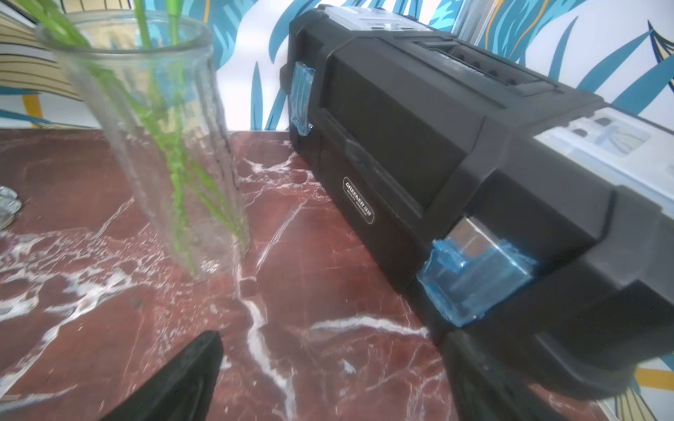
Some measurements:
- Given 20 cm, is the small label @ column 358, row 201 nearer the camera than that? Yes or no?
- No.
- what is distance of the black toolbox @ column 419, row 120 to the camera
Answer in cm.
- The picture puts the black toolbox @ column 419, row 120 at a depth of 17.1 cm.
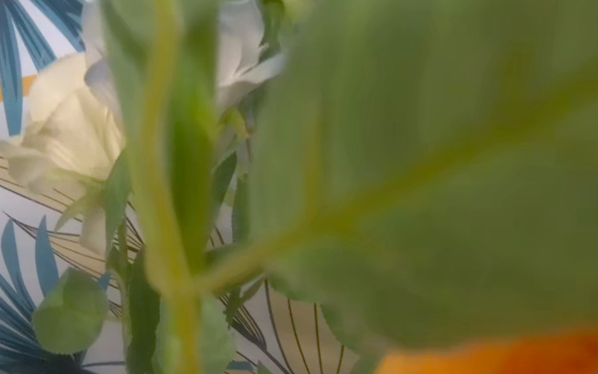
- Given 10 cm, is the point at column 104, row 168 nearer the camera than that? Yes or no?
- No.
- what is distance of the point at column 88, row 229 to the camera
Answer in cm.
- The picture puts the point at column 88, row 229 at a depth of 19.6 cm.
